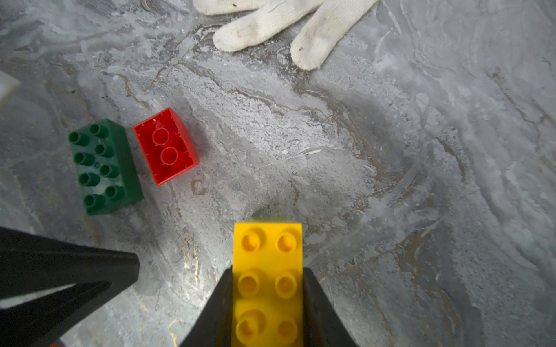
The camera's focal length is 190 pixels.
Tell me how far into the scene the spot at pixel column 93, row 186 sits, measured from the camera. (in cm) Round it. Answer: Roughly 14 cm
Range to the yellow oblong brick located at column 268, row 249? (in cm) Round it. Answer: Roughly 9 cm
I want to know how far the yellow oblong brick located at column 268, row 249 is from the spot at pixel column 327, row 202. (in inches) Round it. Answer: Roughly 3 in
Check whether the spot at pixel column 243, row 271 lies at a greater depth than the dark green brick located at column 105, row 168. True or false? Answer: False
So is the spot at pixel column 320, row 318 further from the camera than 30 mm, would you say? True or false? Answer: True
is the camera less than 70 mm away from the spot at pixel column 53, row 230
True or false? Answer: False
